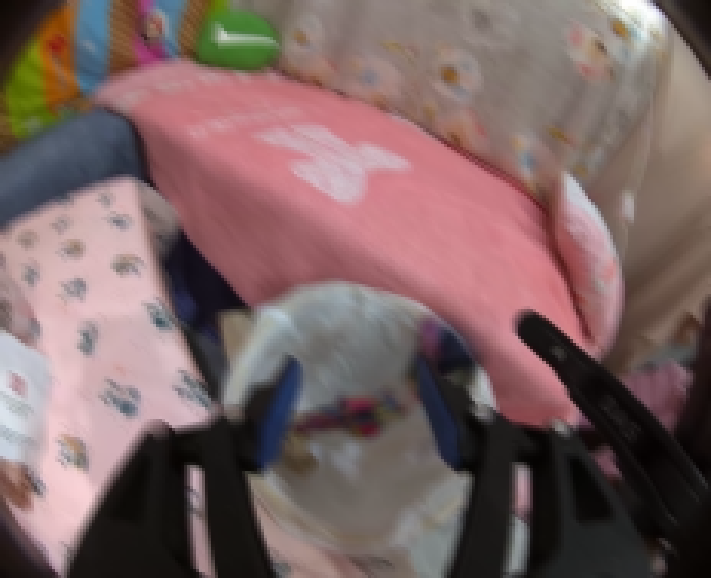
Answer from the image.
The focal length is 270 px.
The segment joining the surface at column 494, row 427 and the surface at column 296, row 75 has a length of 120.3cm.
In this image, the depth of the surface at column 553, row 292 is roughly 42.3cm.
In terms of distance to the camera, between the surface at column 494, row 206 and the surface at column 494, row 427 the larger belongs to the surface at column 494, row 206.
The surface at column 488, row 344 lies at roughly 30.5cm from the camera.
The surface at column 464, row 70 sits 57.7cm from the camera.
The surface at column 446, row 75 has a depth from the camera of 61.6cm.
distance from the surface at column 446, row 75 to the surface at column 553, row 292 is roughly 69.4cm
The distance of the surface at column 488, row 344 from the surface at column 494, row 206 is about 38.8cm.
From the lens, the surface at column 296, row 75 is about 82.6cm away.
